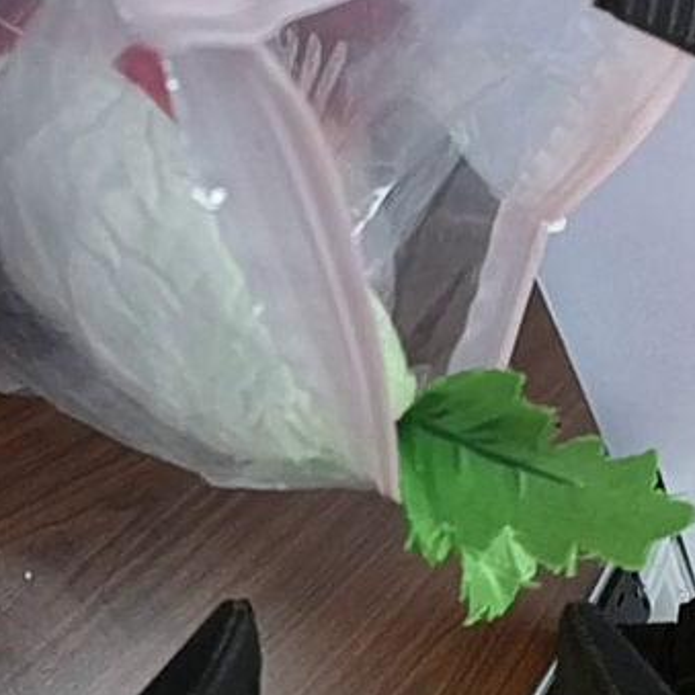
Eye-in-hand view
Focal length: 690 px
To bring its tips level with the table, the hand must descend 7.9 inches.
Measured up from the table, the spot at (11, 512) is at 0.0 inches.
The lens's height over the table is 10.7 inches.
